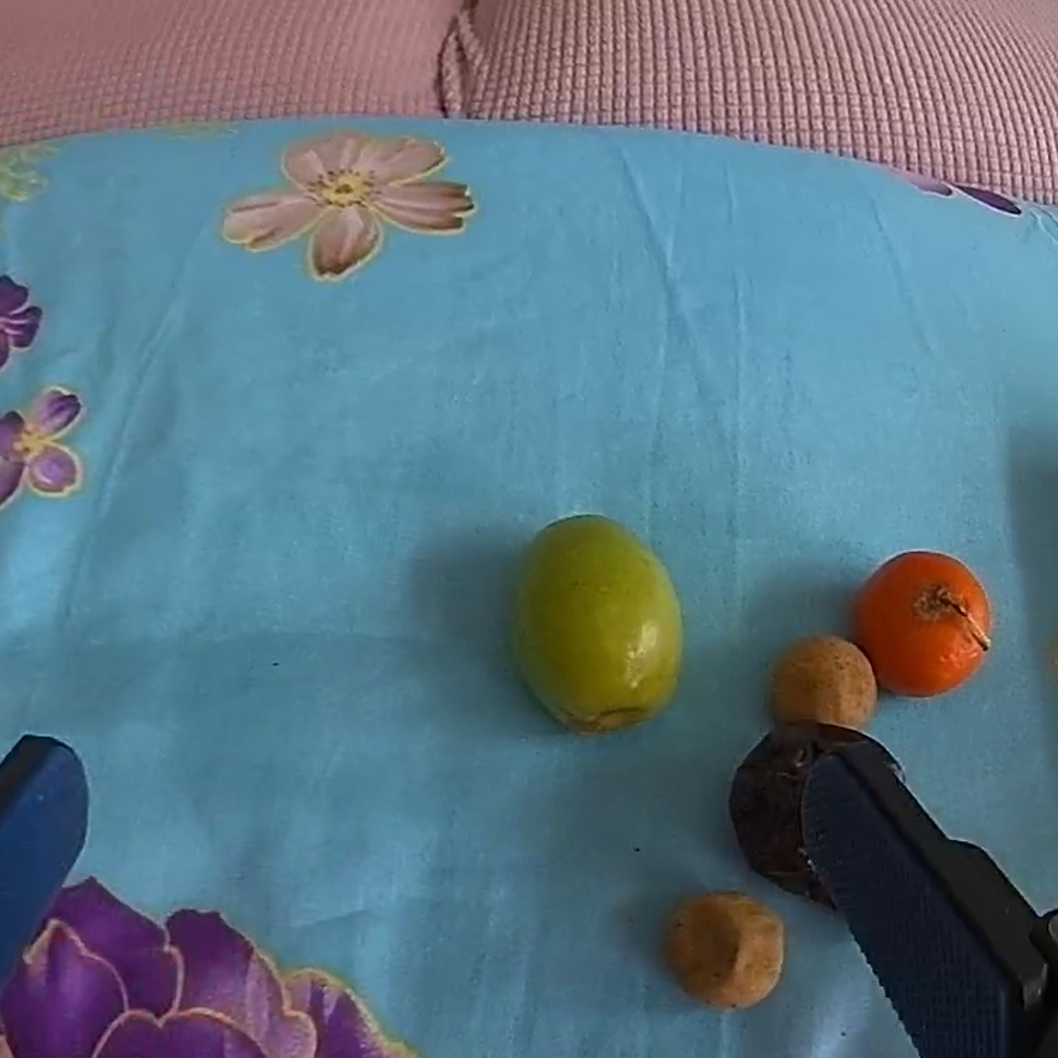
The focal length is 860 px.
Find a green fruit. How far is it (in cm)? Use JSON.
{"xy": [598, 608], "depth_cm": 18.1}
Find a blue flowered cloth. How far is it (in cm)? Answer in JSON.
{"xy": [168, 449], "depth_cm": 24.2}
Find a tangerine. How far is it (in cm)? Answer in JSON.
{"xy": [918, 615], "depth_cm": 17.7}
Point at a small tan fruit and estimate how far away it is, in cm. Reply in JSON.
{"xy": [722, 944], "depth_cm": 14.8}
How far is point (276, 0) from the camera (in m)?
0.42
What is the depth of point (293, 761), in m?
0.19
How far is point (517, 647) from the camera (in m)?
0.19
